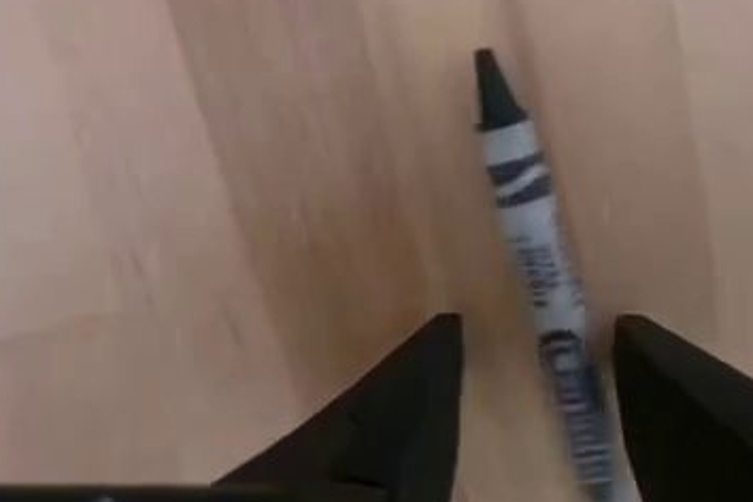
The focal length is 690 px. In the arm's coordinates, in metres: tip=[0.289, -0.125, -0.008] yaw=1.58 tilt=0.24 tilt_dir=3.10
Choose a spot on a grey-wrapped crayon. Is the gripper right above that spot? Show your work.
Grey-wrapped crayon: pixel (541, 249)
Spot straight below the gripper: (546, 337)
Error right in the picture ~ -0.001 m
Error up in the picture ~ 0.015 m
Picture right, in the arm's axes = (cos(yaw), sin(yaw)) = (cos(1.58), sin(1.58)) = (-0.009, 1.000)
Picture up, in the arm's axes = (-sin(yaw), cos(yaw)) = (-1.000, -0.009)
Move = error right * picture right + error up * picture up = -0.001 * (-0.009, 1.000) + 0.015 * (-1.000, -0.009) = (-0.015, -0.001) m
Target = tip + move = (0.289, -0.125) + (-0.015, -0.001) = (0.274, -0.126) m
Length of the move = sqrt((-0.015)**2 + (-0.001)**2) = 0.015 m
Lined up (within 0.02 m)? 0.015 < 0.02, so yes
